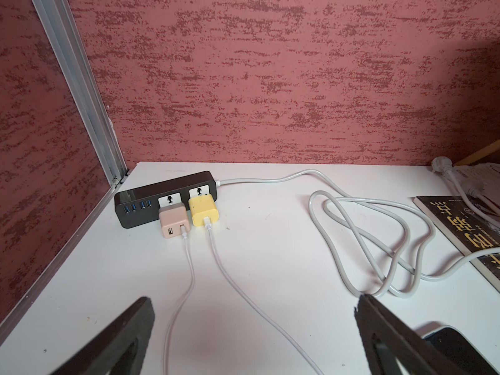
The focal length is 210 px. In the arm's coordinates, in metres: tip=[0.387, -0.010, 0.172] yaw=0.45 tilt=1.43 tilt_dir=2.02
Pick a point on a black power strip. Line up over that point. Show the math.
Black power strip: at (139, 202)
Where the gripper would land: below the image
Error right in the image ≈ -0.173 m
Error up in the image ≈ 0.202 m
Image right, in the arm's axes = (cos(yaw), sin(yaw)) = (cos(0.45), sin(0.45)) = (0.900, 0.435)
Image up, in the arm's axes = (-sin(yaw), cos(yaw)) = (-0.435, 0.900)
Move = error right × image right + error up × image up = -0.173 × (0.900, 0.435) + 0.202 × (-0.435, 0.900) = (-0.244, 0.107) m
Goal = tip + move = (0.387, -0.010) + (-0.244, 0.107) = (0.143, 0.097) m
Distance to move = √((-0.244)² + 0.107²) = 0.266 m
Lined up already (within 0.02 m)? 0.266 ≥ 0.02, so no
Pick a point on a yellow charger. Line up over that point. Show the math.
Yellow charger: at (202, 203)
Where the gripper would land: below the image
Error right in the image ≈ -0.083 m
Error up in the image ≈ 0.222 m
Image right, in the arm's axes = (cos(yaw), sin(yaw)) = (cos(0.45), sin(0.45)) = (0.900, 0.435)
Image up, in the arm's axes = (-sin(yaw), cos(yaw)) = (-0.435, 0.900)
Move = error right × image right + error up × image up = -0.083 × (0.900, 0.435) + 0.222 × (-0.435, 0.900) = (-0.171, 0.164) m
Goal = tip + move = (0.387, -0.010) + (-0.171, 0.164) = (0.216, 0.154) m
Distance to move = √((-0.171)² + 0.164²) = 0.237 m
Lined up already (within 0.02 m)? 0.237 ≥ 0.02, so no
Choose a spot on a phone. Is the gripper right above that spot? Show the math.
Phone: at (445, 339)
Where the gripper would land: below the image
Error right in the image ≈ 0.211 m
Error up in the image ≈ 0.048 m
Image right, in the arm's axes = (cos(yaw), sin(yaw)) = (cos(0.45), sin(0.45)) = (0.900, 0.435)
Image up, in the arm's axes = (-sin(yaw), cos(yaw)) = (-0.435, 0.900)
Move = error right × image right + error up × image up = 0.211 × (0.900, 0.435) + 0.048 × (-0.435, 0.900) = (0.169, 0.135) m
Goal = tip + move = (0.387, -0.010) + (0.169, 0.135) = (0.556, 0.125) m
Distance to move = √(0.169² + 0.135²) = 0.216 m
Lined up (within 0.02 m)? 0.216 ≥ 0.02, so no
